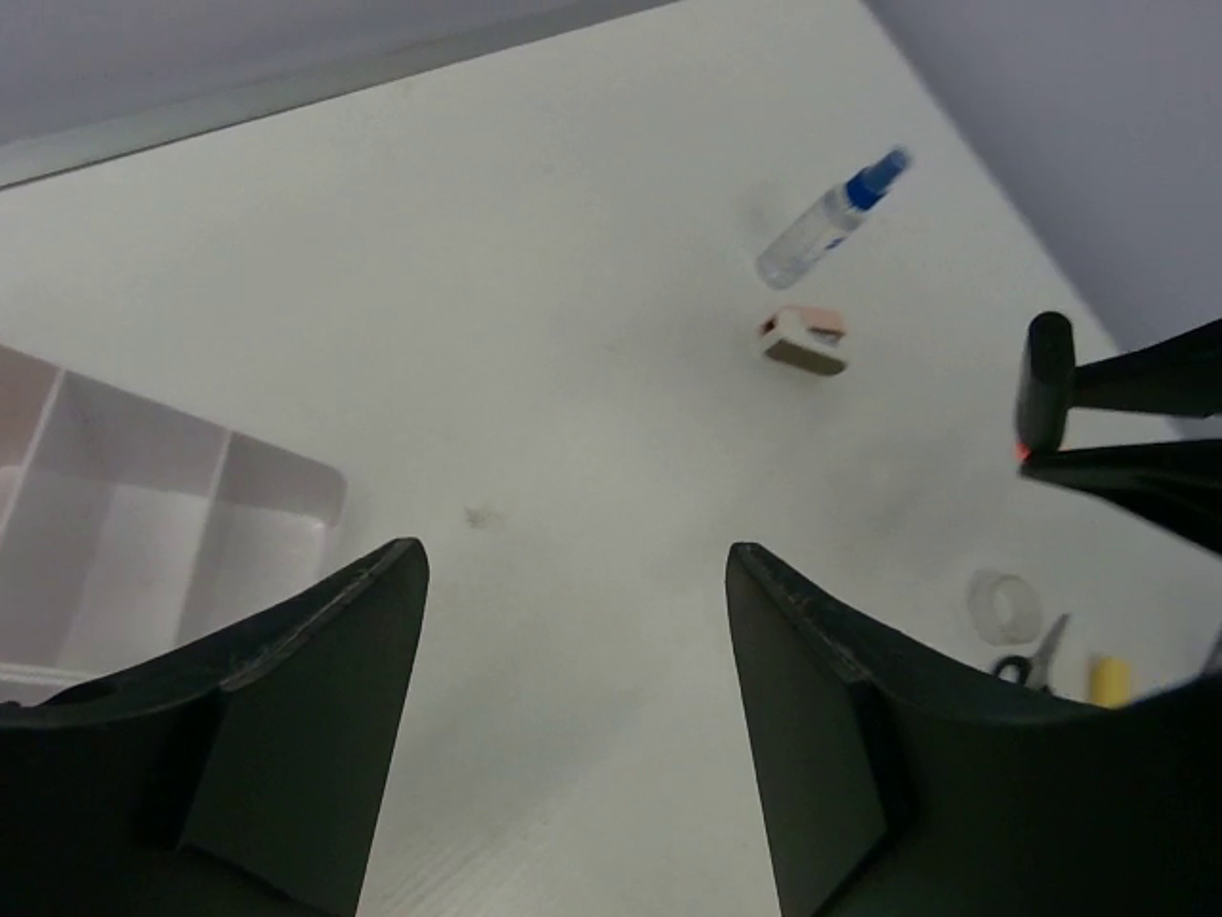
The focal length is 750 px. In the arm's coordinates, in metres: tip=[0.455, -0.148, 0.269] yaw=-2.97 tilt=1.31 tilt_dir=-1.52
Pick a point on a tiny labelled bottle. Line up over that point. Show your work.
Tiny labelled bottle: at (842, 209)
Going straight down, the gripper lands at: (385, 686)
Error right in the image ≈ 0.235 m
Error up in the image ≈ 0.293 m
Image right, in the arm's axes = (cos(yaw), sin(yaw)) = (cos(-2.97), sin(-2.97)) = (-0.985, -0.171)
Image up, in the arm's axes = (-sin(yaw), cos(yaw)) = (0.171, -0.985)
Move = error right × image right + error up × image up = 0.235 × (-0.985, -0.171) + 0.293 × (0.171, -0.985) = (-0.181, -0.329) m
New position = tip + move = (0.455, -0.148) + (-0.181, -0.329) = (0.274, -0.477) m
Length of the move = √((-0.181)² + (-0.329)²) = 0.376 m
Lined up already (within 0.02 m)? 0.376 ≥ 0.02, so no
